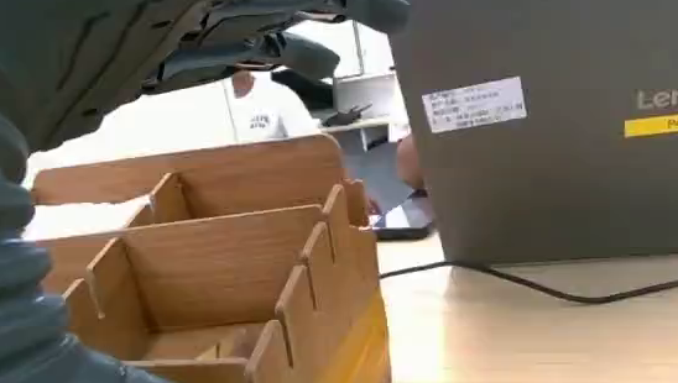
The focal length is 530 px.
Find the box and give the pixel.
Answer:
(238, 283)

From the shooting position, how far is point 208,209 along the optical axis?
27.9 centimetres

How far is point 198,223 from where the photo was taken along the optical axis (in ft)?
0.76

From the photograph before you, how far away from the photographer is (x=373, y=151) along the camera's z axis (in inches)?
112.82

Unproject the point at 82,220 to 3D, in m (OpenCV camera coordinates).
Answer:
(-0.123, 0.015, 0.279)

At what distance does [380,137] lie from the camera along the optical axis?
2806 millimetres

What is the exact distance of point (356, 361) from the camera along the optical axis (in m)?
0.23

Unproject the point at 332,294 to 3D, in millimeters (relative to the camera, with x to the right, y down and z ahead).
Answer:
(-2, 40, 205)

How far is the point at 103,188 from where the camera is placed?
29.2cm

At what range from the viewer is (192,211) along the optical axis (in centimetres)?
28.3

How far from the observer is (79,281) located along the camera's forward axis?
0.22m
